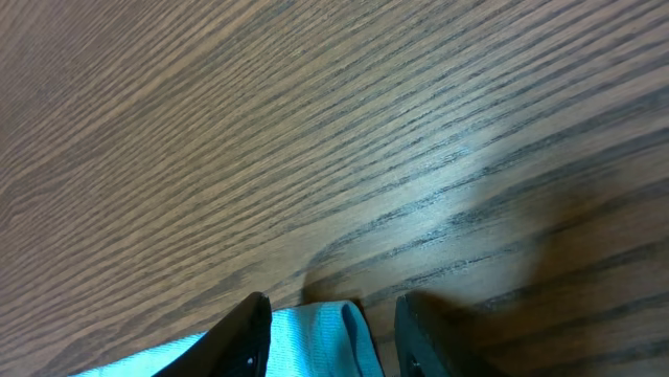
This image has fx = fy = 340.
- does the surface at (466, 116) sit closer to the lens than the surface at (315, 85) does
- Yes.
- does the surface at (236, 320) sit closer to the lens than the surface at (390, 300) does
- Yes.
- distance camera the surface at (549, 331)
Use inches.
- Approximately 3.3 inches.
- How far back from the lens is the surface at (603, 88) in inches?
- Approximately 3.3 inches.
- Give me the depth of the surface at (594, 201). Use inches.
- Approximately 3.2 inches.
